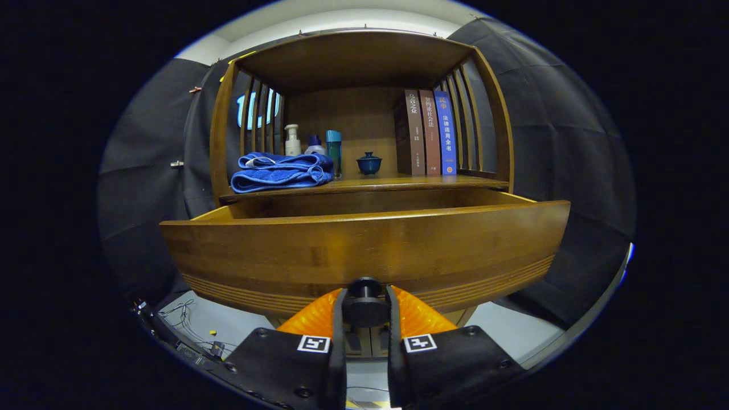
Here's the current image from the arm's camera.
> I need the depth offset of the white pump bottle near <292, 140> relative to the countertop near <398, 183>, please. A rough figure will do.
about 7 in
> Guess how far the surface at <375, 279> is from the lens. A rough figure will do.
about 6 in
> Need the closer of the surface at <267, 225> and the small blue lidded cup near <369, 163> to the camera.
the surface at <267, 225>
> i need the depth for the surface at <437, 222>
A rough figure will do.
about 5 in
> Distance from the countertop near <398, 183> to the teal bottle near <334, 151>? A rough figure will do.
about 10 in
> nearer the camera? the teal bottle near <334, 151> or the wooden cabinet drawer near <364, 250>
the wooden cabinet drawer
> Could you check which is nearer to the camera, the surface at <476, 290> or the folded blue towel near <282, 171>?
the surface at <476, 290>
